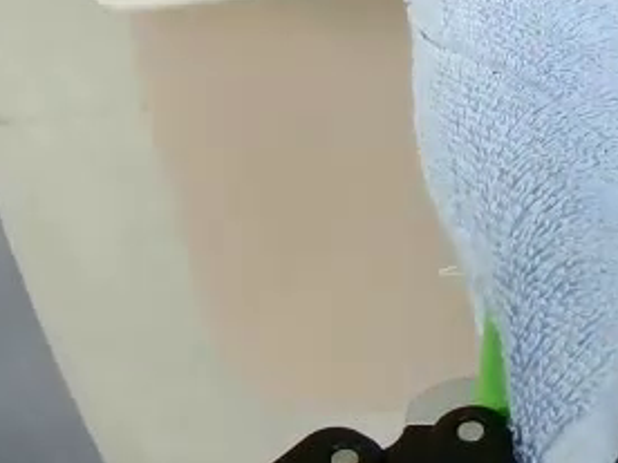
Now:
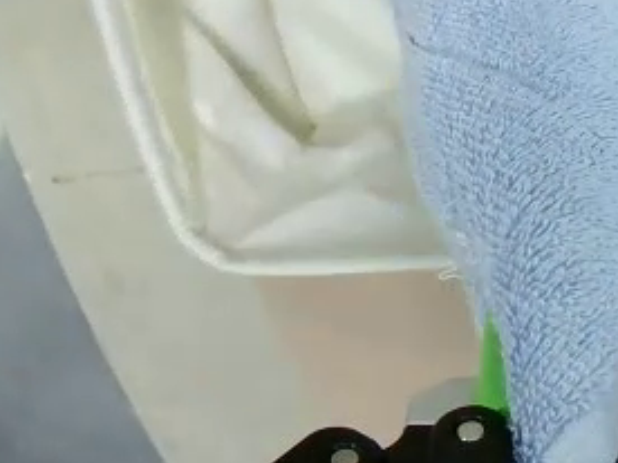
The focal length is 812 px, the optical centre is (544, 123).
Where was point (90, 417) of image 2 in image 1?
[14, 368]
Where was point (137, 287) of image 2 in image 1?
[67, 233]
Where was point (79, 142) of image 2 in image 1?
[24, 86]
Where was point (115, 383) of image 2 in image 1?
[39, 333]
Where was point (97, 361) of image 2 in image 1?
[24, 309]
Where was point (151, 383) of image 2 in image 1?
[73, 334]
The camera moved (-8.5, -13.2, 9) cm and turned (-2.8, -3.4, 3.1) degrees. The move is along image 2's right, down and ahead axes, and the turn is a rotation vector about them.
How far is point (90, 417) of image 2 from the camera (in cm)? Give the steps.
Same point in image 1: (14, 368)
Lens distortion: too large to triangulate
Depth by eye ≈ 181.5 cm
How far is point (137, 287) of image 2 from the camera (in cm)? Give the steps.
Same point in image 1: (67, 233)
Lens distortion: too large to triangulate
Depth by eye ≈ 159.2 cm
